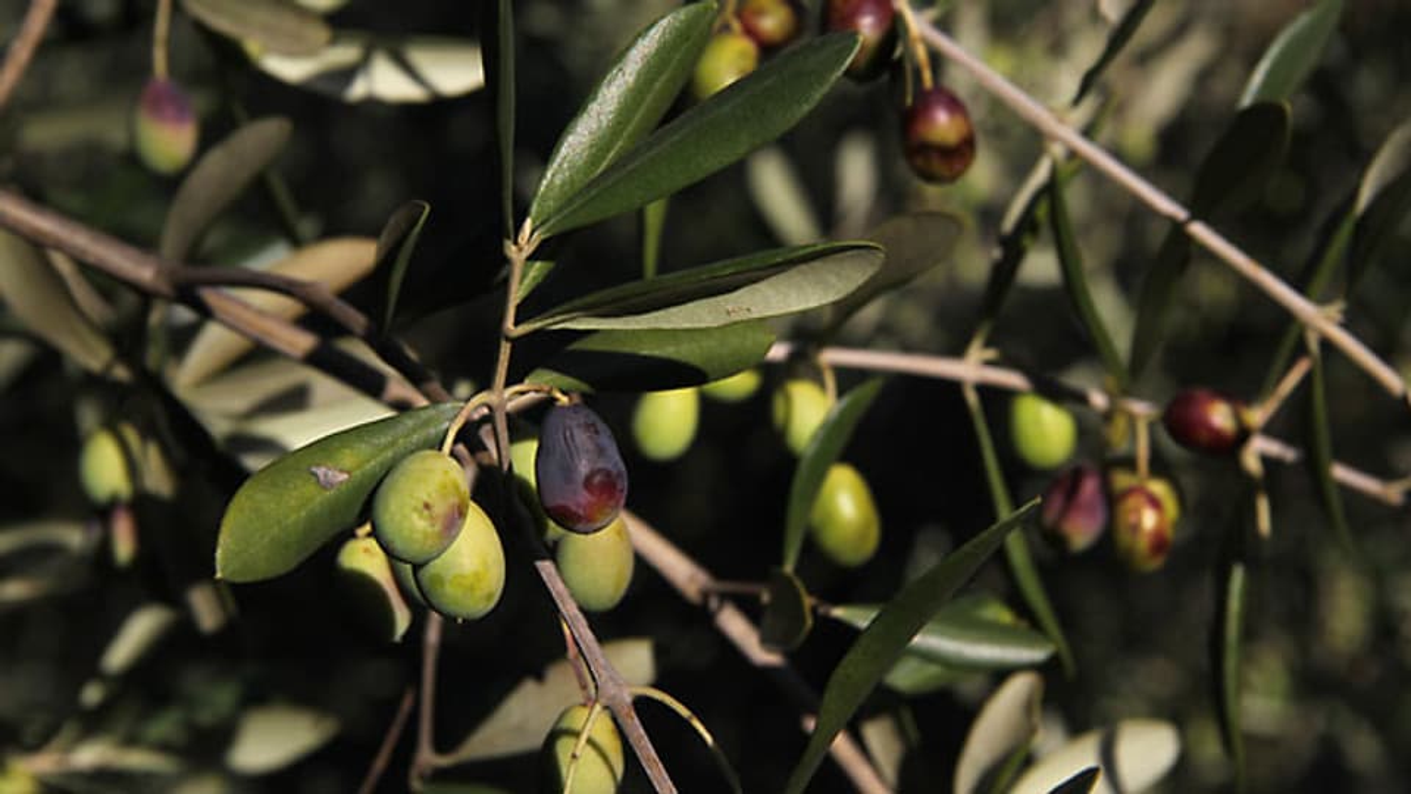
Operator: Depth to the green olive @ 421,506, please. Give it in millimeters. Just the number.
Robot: 401
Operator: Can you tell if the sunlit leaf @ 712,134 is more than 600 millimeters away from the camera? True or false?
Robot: false
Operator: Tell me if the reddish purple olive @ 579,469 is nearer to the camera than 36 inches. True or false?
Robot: true
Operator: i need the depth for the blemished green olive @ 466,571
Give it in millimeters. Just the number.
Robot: 416
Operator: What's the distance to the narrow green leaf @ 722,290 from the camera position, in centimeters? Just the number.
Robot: 41.3
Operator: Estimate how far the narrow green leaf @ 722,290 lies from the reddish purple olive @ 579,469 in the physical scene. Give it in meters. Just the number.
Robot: 0.037
